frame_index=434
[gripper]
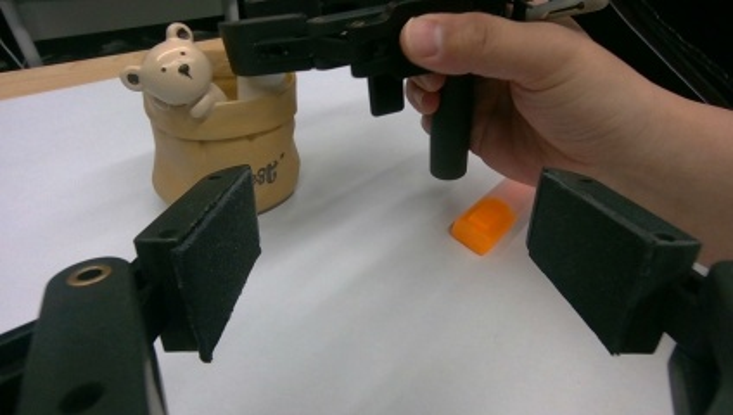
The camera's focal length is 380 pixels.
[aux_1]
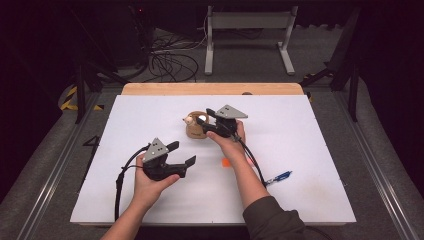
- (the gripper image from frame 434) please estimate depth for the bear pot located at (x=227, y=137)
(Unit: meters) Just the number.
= 0.181
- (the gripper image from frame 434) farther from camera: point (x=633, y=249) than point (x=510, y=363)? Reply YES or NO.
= NO.
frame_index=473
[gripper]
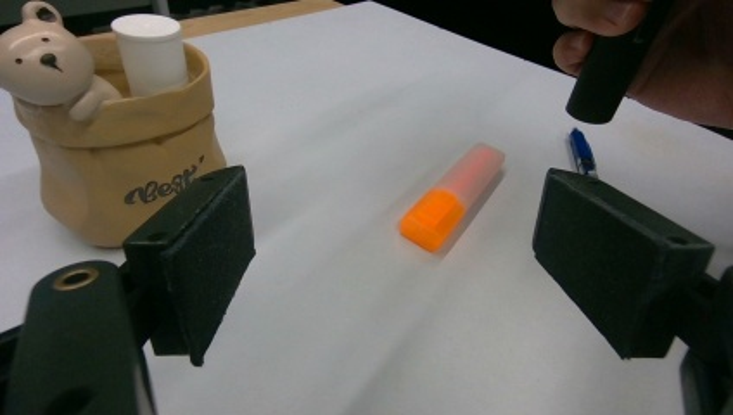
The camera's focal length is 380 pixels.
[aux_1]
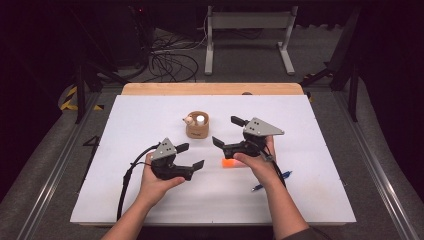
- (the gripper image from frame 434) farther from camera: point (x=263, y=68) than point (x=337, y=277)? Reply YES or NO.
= NO.
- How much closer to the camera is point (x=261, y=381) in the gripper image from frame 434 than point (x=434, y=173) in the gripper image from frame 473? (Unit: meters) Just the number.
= 0.110
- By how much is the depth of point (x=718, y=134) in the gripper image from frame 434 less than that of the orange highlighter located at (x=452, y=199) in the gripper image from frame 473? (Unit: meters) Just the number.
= 0.068
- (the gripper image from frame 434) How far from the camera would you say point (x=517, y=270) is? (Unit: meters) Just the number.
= 0.222
